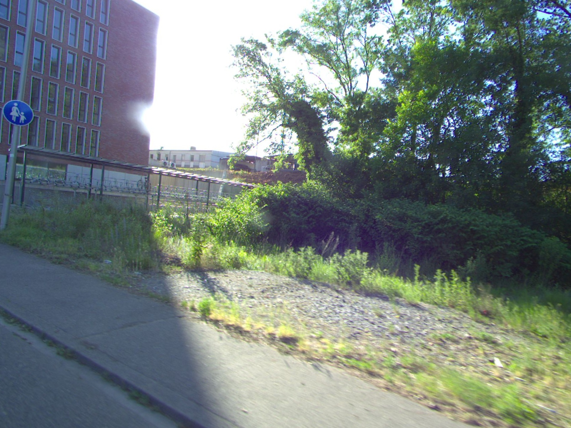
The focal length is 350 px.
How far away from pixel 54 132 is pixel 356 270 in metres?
37.0

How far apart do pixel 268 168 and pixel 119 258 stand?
42.6 meters

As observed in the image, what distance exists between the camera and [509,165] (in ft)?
66.4

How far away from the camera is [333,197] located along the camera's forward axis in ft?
78.5

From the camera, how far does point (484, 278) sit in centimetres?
1457

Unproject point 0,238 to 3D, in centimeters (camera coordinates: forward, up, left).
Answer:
(875, -57, 681)

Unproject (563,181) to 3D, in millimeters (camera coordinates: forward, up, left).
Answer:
(19451, 1827, -15881)

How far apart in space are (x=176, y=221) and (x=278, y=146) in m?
11.8

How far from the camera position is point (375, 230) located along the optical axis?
18594mm

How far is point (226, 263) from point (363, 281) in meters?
4.04

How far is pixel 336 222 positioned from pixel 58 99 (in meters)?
31.2

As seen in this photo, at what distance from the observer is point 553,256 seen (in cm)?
1417

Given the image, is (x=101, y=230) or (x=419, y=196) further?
(x=419, y=196)

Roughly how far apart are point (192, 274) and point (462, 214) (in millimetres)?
13004

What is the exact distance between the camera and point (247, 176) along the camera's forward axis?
1850 inches

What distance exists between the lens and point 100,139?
38.9 meters

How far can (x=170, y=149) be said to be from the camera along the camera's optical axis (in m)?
68.2

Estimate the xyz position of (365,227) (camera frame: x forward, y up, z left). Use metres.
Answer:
(19.74, -0.74, -4.53)

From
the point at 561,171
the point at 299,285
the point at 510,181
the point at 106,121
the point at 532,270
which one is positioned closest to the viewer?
the point at 299,285

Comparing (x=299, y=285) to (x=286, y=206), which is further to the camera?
(x=286, y=206)

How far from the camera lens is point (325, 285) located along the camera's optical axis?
851cm

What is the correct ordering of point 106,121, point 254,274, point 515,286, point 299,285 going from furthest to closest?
1. point 106,121
2. point 515,286
3. point 254,274
4. point 299,285

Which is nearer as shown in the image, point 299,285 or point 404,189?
point 299,285
